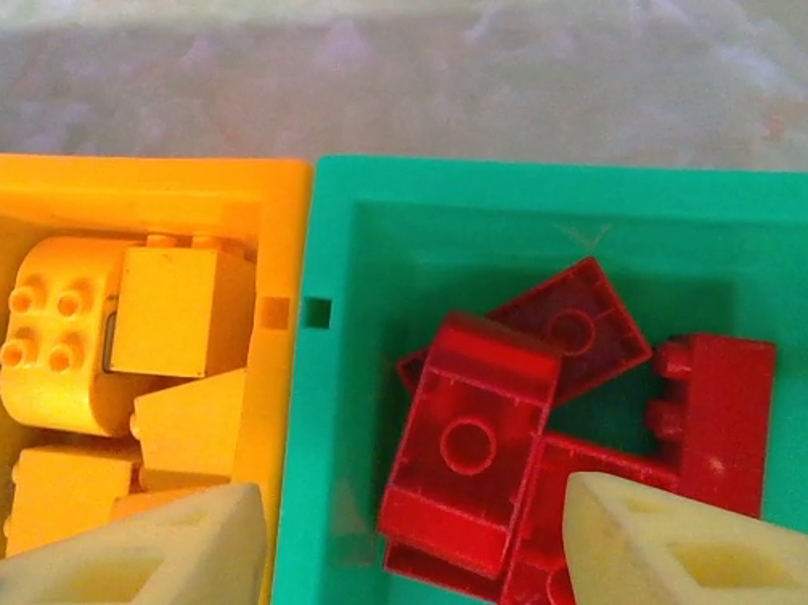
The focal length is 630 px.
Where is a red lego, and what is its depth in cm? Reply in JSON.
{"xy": [481, 406], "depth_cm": 15.3}
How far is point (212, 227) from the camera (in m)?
0.176
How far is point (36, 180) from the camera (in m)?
0.153
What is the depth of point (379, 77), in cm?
22.3
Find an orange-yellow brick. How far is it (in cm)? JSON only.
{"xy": [183, 321], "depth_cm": 18.7}
